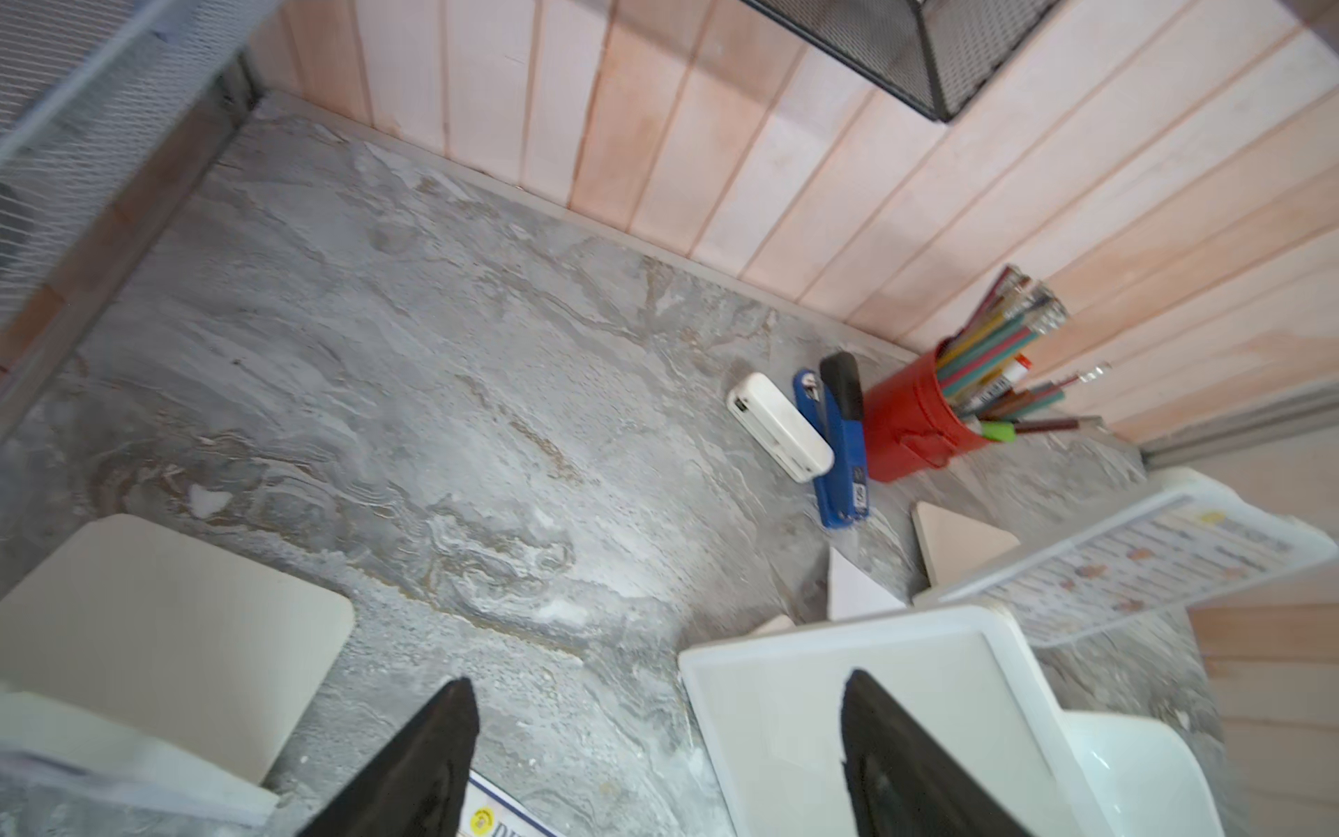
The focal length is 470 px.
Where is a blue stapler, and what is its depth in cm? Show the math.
Location: (830, 399)
Endpoints: (821, 360), (854, 523)
Size in pixels = sqrt((854 - 821)**2 + (523 - 360)**2) = 166 px
Actual size ~ 14.1 cm
Depth = focal length * actual size / size in pixels = 470 * 14.1 / 166 = 39.9 cm
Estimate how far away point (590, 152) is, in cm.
40.6
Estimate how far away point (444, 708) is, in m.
0.083
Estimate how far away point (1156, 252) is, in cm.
44.1
